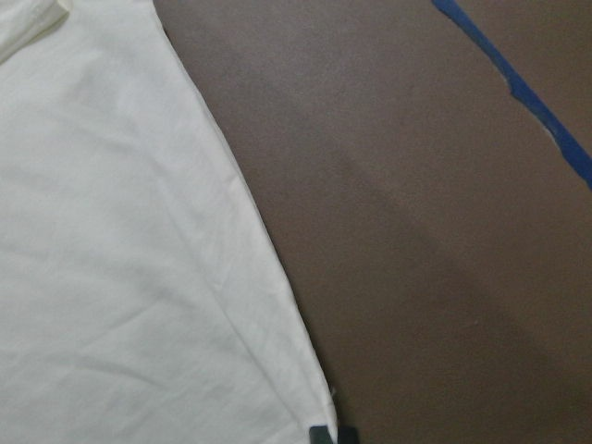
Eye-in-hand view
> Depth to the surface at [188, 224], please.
242 millimetres
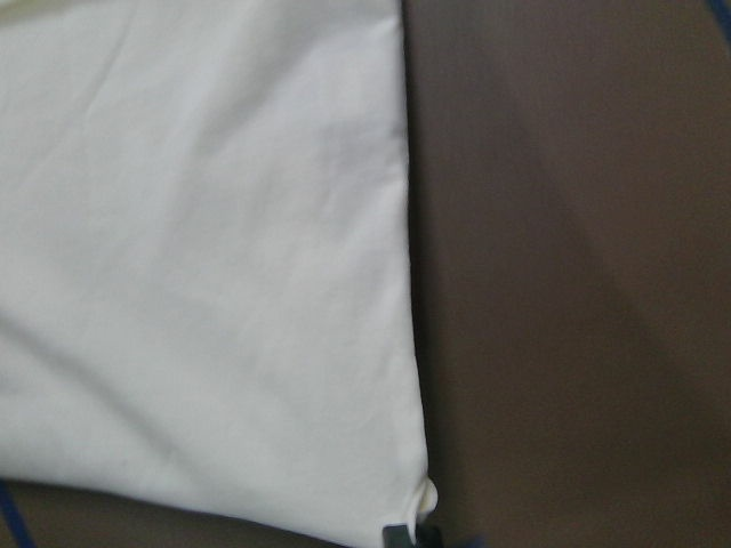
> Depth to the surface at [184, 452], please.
242 millimetres
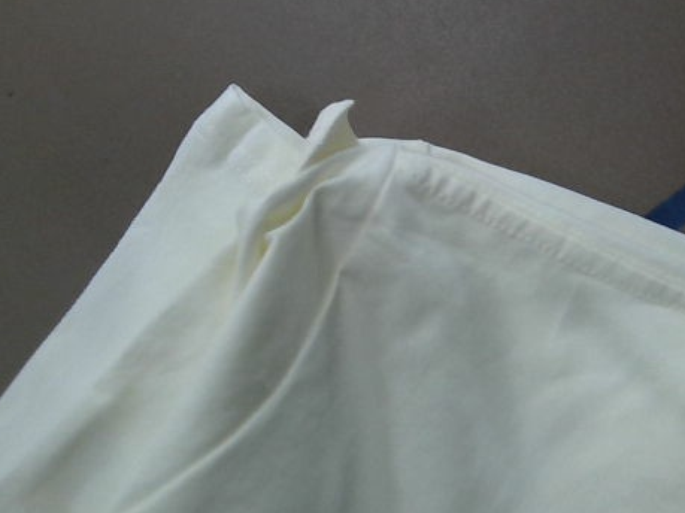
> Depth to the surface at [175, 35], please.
259 millimetres
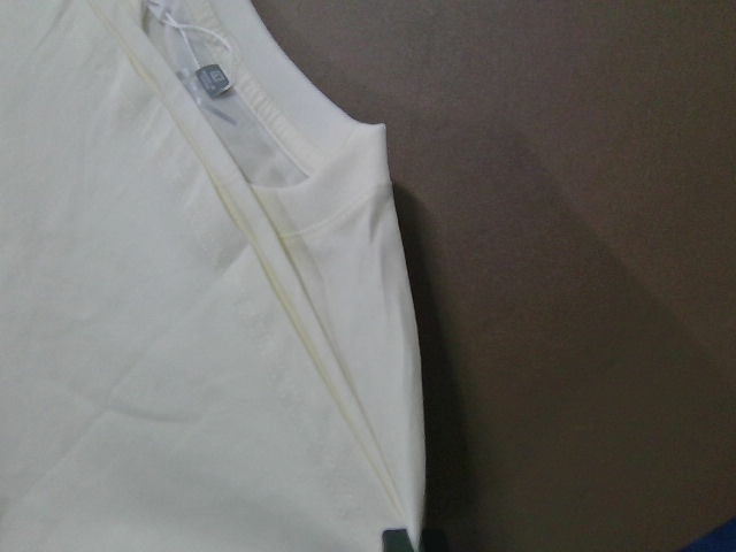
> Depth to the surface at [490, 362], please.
212 millimetres
